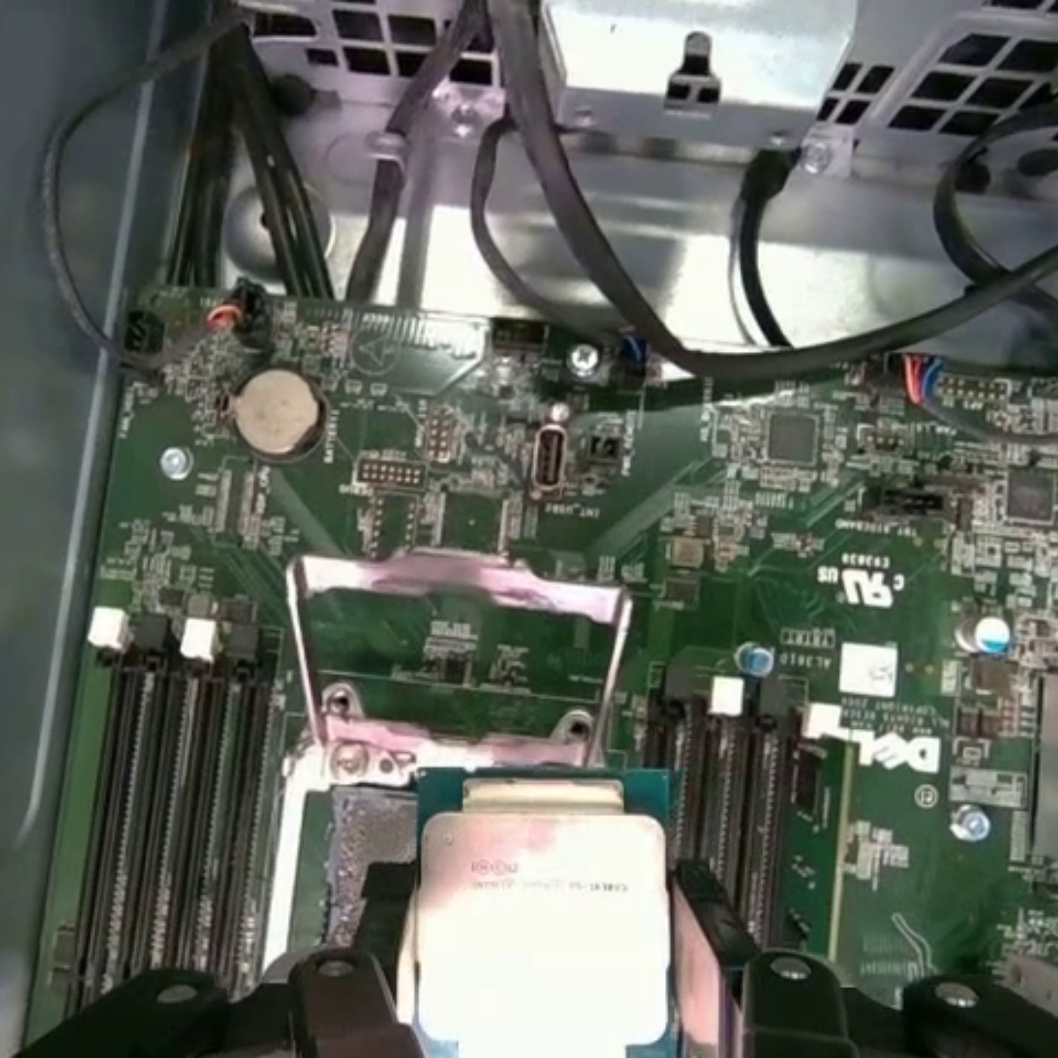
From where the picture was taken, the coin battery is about 21 centimeters away.
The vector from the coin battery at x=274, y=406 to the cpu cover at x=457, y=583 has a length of 6 centimeters.
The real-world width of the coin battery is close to 2 centimeters.
